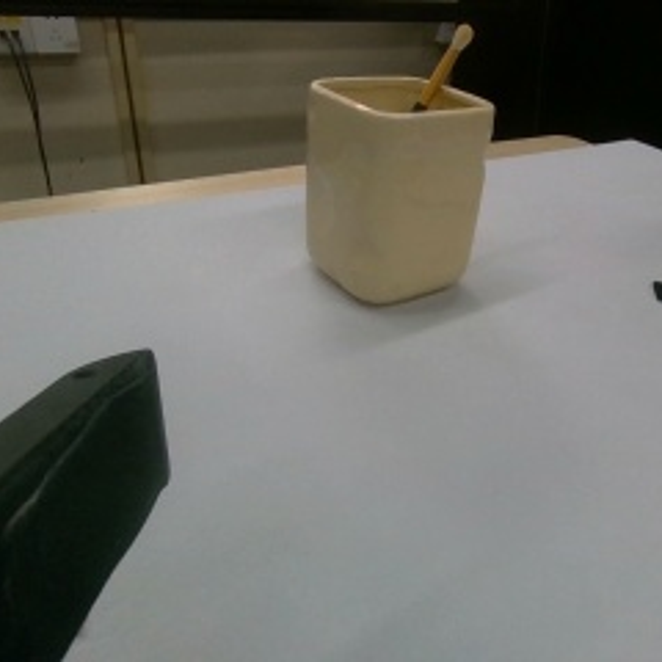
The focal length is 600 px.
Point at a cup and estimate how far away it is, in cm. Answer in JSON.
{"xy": [398, 186], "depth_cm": 30.0}
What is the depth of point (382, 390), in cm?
28.5
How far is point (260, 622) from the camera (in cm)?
18.6
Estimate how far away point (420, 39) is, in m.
1.733
